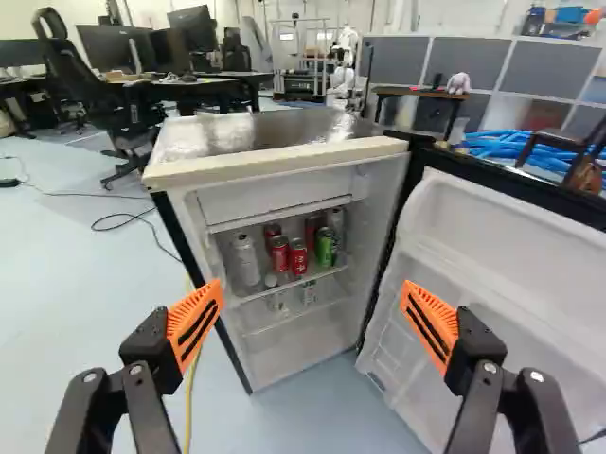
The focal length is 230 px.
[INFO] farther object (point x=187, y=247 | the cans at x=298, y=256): the cans at x=298, y=256
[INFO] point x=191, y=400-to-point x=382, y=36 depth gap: 183.9 cm
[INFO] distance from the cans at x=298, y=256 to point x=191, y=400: 62.9 cm
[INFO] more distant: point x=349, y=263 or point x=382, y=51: point x=382, y=51
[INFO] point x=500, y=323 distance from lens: 36.5 cm
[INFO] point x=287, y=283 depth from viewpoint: 67.7 cm
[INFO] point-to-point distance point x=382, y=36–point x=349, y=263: 313.4 cm
